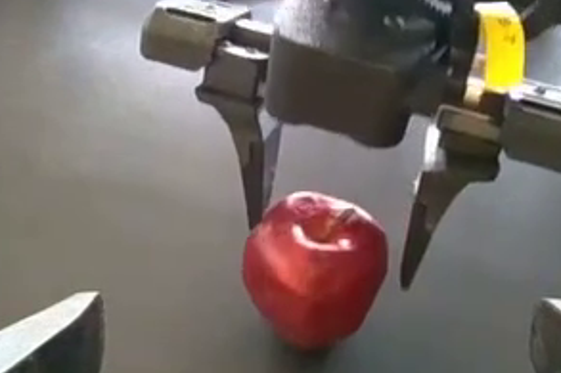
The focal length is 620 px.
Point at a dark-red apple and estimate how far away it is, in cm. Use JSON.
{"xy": [314, 266], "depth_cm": 26.6}
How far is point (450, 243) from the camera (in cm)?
36.8
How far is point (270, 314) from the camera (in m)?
0.284
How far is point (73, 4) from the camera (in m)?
0.529
